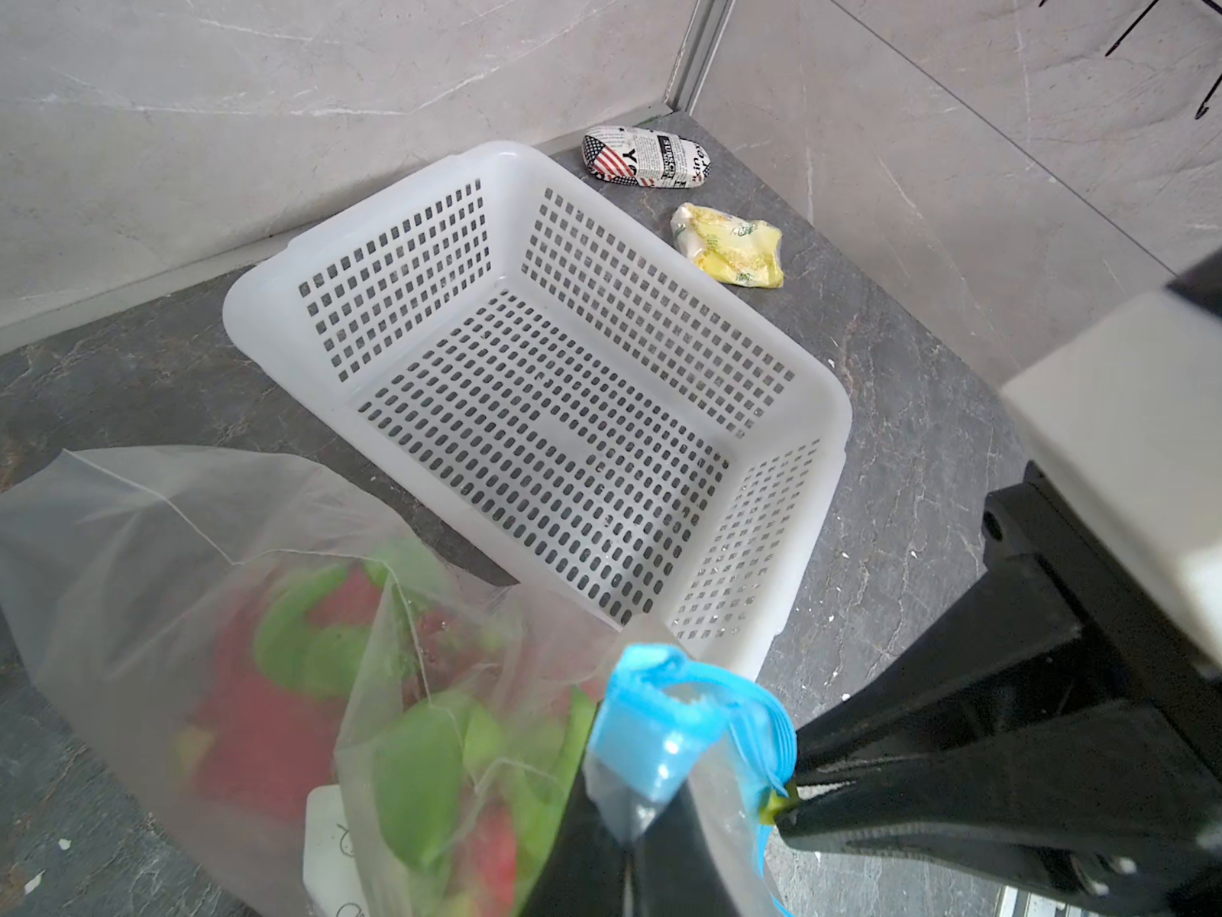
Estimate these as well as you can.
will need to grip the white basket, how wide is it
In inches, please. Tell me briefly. My estimate is 13.9 in.
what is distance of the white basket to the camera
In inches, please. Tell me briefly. Maybe 17.2 in.
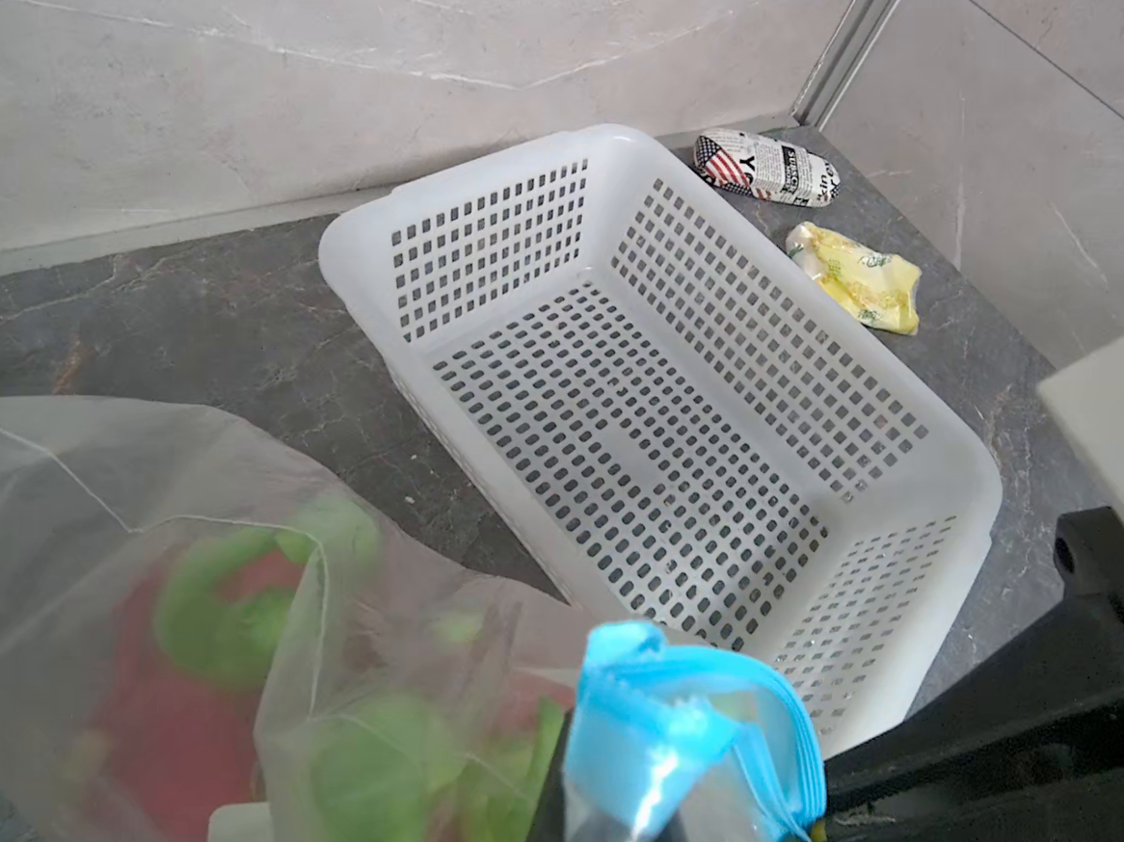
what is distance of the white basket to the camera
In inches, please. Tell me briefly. Maybe 17.7 in.
